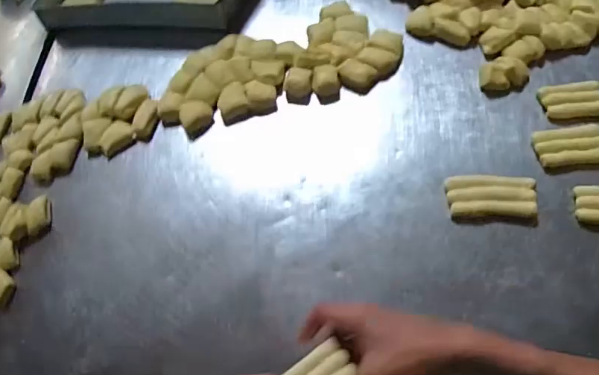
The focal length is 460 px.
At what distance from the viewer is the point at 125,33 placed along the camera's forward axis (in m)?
0.638

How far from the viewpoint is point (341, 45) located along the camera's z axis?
559 millimetres

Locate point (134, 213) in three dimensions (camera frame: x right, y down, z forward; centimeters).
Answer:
(-19.7, 2.2, 51.6)

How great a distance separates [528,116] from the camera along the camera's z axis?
505mm

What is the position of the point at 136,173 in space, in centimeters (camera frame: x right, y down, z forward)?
(-20.4, -2.3, 54.1)

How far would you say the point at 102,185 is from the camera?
0.541m

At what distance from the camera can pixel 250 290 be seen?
0.460 m

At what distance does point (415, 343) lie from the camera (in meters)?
0.318

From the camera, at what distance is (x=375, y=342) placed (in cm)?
33.2

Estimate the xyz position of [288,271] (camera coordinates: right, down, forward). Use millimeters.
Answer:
(-12, 83, 464)

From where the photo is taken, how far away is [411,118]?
529mm

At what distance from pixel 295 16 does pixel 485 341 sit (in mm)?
493

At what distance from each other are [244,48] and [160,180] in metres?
0.190

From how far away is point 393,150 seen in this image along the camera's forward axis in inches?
20.16
